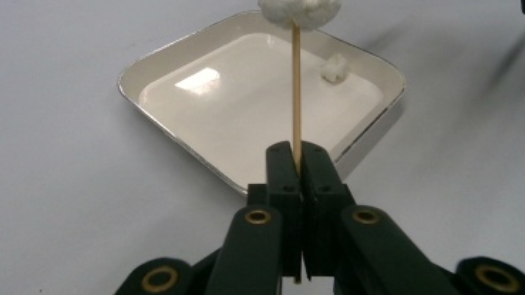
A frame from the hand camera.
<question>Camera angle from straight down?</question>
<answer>About 42 deg</answer>
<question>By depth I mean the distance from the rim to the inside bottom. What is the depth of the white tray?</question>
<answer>About 0.016 metres</answer>
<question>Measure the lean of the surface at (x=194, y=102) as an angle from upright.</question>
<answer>About 89 deg</answer>
